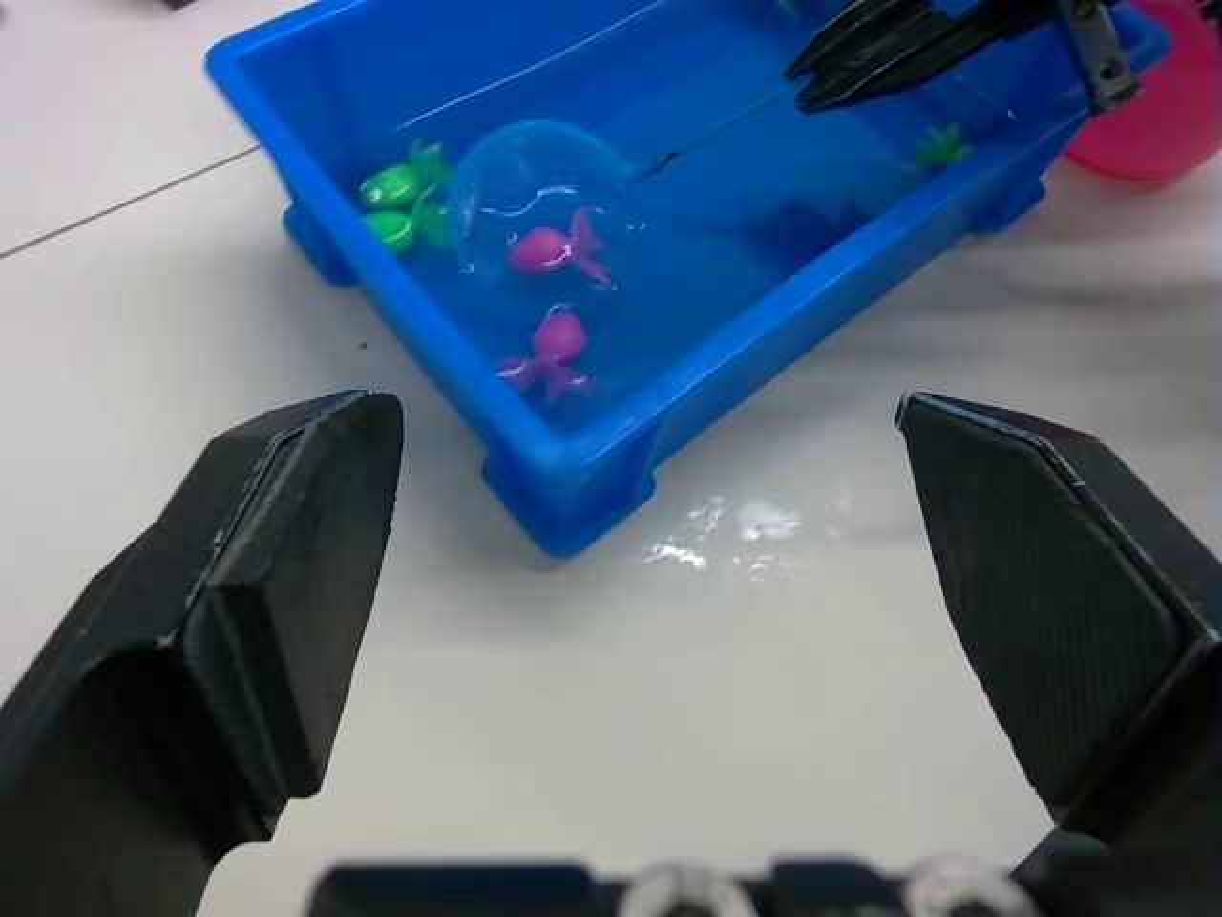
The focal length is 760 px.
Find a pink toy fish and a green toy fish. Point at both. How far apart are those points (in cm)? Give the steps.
Pink toy fish: at (545, 247), depth ≈ 27.8 cm
Green toy fish: at (396, 186), depth ≈ 28.9 cm
Gap in the image plane ≈ 6.4 cm
Depth gap = 28.9 - 27.8 = 1.1 cm
Straight-line distance = sqrt(gap in the image plane^2 + depth gap^2) = sqrt(6.4^2 + 1.1^2) = 6.5 cm
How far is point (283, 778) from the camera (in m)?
0.067
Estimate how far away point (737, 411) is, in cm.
28.6
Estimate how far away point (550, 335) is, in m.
0.269
